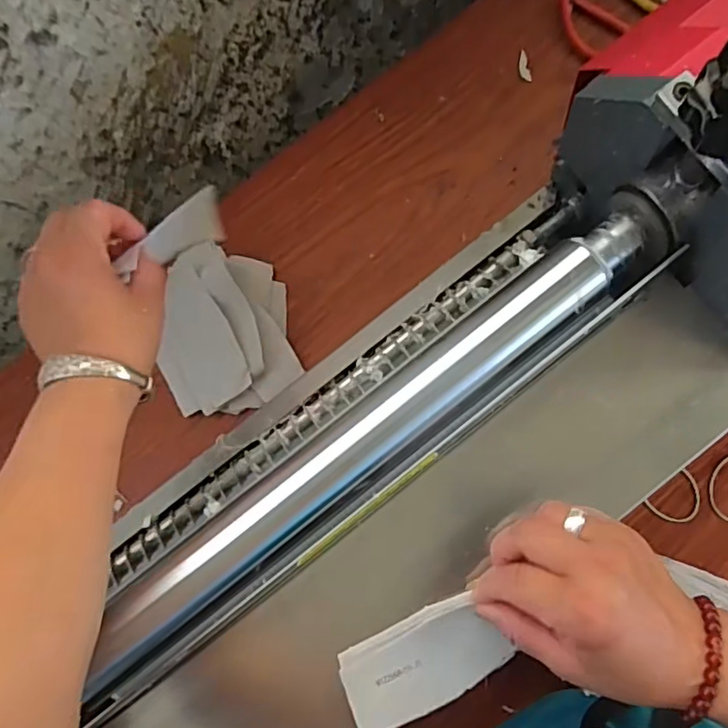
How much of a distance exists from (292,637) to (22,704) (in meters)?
0.243

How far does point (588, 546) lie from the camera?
0.275 meters

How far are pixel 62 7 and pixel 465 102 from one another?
343mm

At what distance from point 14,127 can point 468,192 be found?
0.394 meters

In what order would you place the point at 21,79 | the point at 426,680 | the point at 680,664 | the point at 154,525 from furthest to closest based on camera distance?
1. the point at 21,79
2. the point at 154,525
3. the point at 426,680
4. the point at 680,664

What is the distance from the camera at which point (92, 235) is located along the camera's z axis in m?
0.380

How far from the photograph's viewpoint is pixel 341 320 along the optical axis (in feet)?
1.946

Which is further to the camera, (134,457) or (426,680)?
(134,457)

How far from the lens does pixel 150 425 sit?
591 mm

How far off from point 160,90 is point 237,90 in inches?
3.58

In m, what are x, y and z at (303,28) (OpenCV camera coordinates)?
(-0.054, -0.347, 0.692)

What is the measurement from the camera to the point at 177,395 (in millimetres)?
589

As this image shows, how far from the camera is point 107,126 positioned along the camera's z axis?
630 millimetres

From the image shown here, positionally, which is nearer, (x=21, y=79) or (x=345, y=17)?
(x=21, y=79)

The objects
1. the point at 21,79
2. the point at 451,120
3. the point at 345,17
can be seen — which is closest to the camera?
the point at 21,79

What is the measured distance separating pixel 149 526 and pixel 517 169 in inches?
18.18

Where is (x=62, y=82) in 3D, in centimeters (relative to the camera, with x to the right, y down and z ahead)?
(-24.3, -22.8, 57.0)

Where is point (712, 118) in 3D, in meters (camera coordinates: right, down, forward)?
(0.156, -0.107, 0.257)

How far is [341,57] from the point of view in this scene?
76.5 centimetres

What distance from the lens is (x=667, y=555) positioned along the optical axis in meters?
0.485

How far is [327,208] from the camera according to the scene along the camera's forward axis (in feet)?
2.041

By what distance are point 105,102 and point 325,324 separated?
0.276 metres
